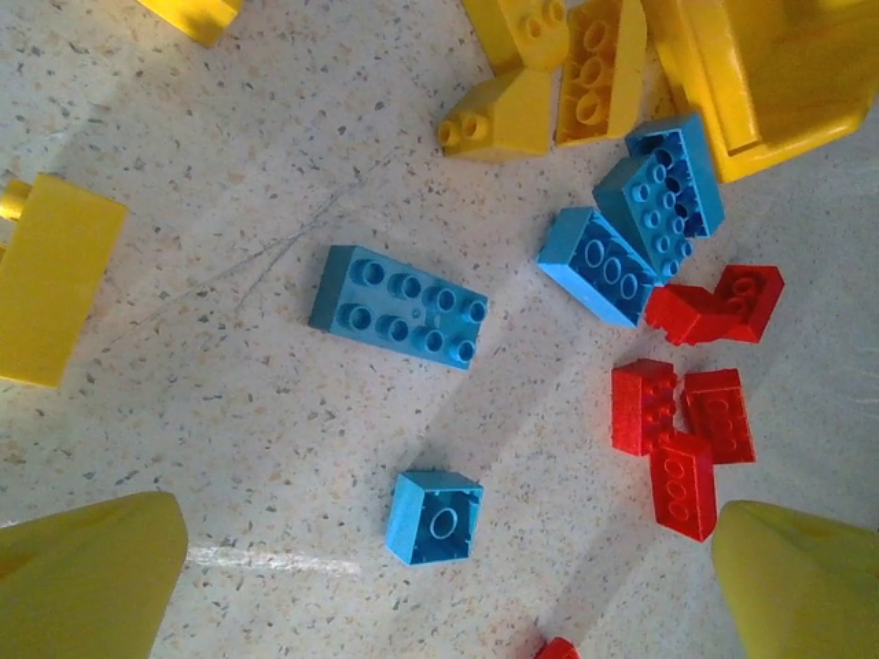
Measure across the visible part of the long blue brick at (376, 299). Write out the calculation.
Actual size ≈ 6.5 cm
Opposite edges: (321, 282), (478, 330)
Size in the image = √((478 - 321)² + (330 - 282)²) = 164 px
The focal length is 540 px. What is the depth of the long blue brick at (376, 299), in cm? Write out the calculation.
Depth = focal length · actual size / size in the image = 540 · 6.5 / 164 = 21.4 cm
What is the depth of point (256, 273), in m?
0.182
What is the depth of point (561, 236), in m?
0.247
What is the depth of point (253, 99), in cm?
17.4
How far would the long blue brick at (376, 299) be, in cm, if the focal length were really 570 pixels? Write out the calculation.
Depth = focal length · actual size / size in the image = 570 · 6.5 / 164 = 22.6 cm
